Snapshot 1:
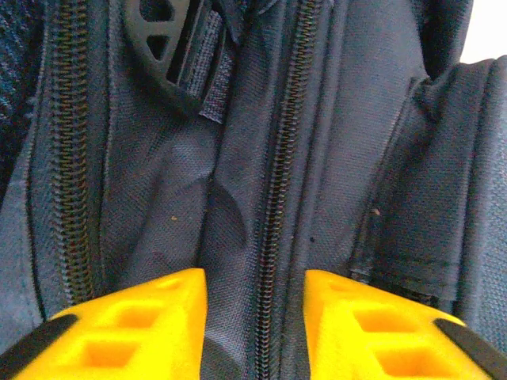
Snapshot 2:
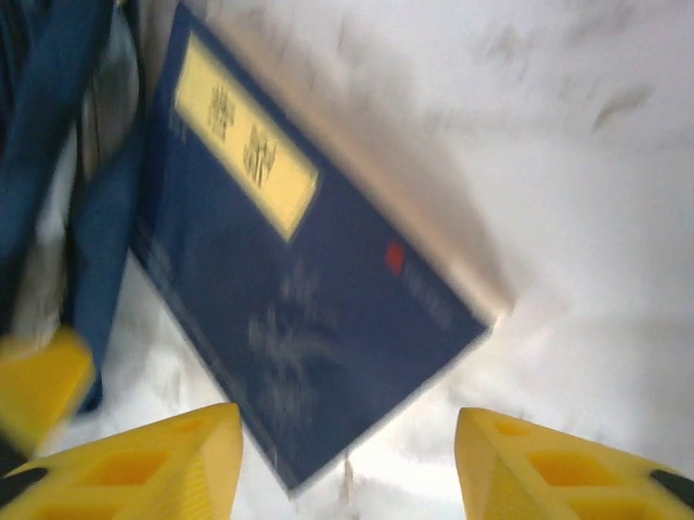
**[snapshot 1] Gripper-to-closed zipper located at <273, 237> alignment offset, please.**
0.005 m to the right and 0.018 m up

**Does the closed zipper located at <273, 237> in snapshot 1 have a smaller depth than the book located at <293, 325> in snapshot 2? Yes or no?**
Yes

